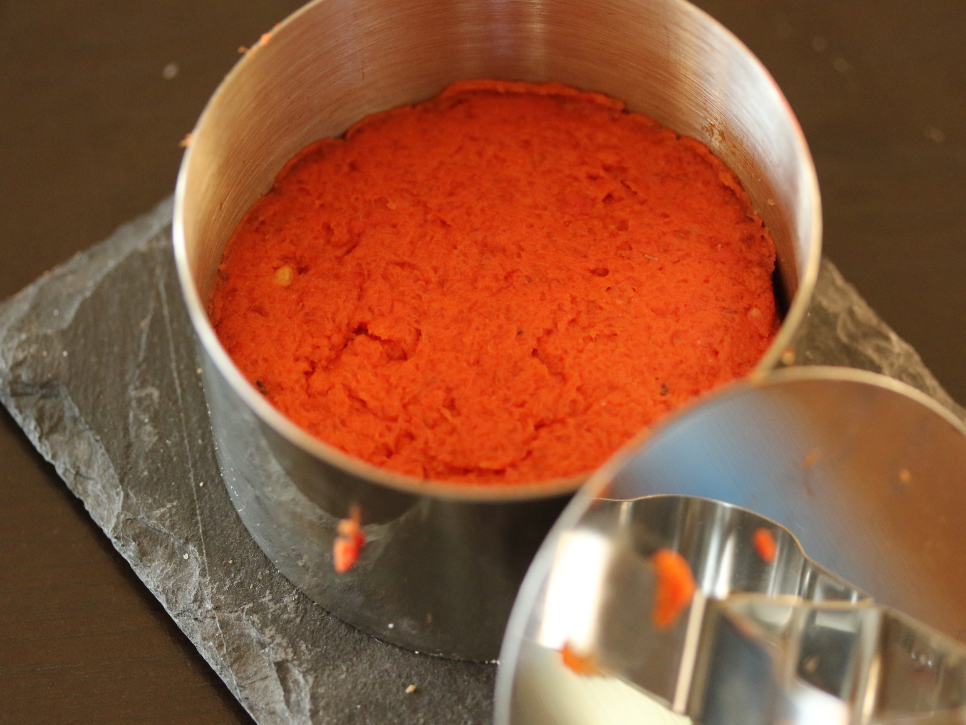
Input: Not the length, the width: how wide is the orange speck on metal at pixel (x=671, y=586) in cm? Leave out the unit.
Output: 0.5
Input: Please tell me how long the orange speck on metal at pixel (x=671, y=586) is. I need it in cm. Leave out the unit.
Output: 1.0
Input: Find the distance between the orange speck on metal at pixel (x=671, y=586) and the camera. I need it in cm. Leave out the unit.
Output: 21.2
